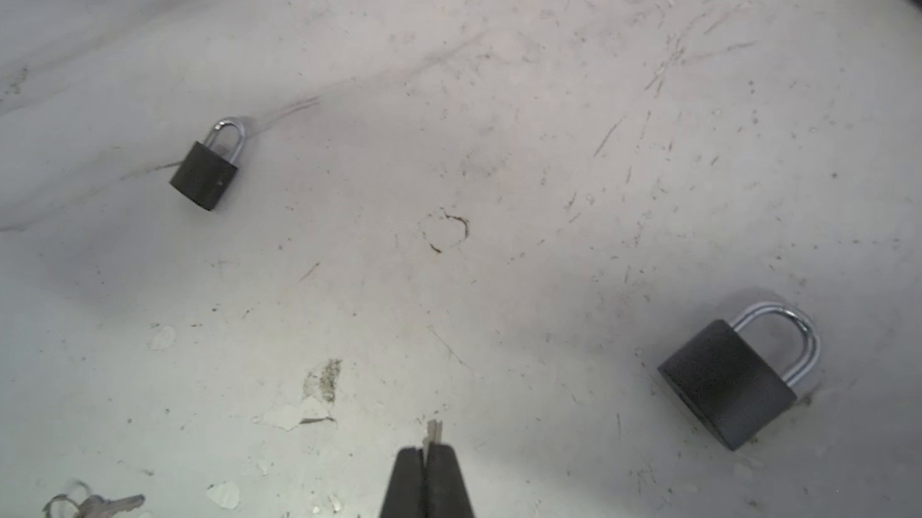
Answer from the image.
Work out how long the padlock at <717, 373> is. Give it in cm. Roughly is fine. 5 cm.
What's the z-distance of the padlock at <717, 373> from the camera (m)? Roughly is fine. 0.15 m.
